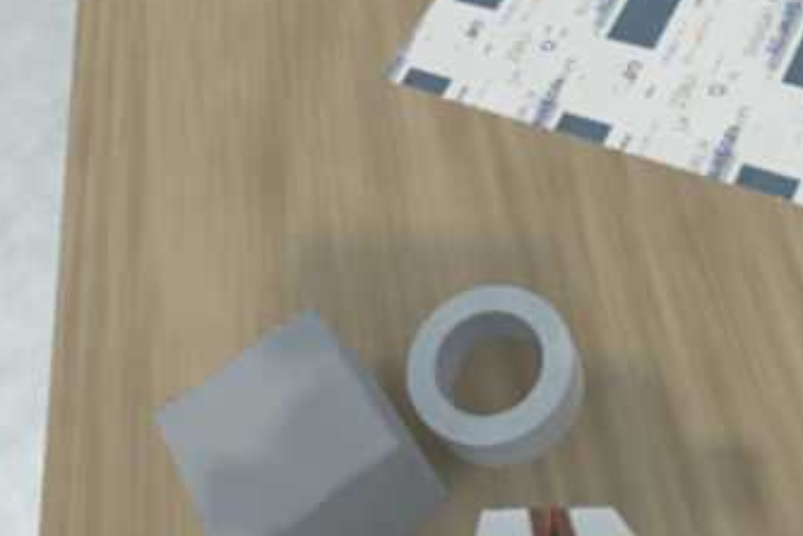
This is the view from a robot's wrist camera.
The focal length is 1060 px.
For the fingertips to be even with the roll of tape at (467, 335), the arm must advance 0.164 meters.
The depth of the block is 0.264 meters.
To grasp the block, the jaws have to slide left.
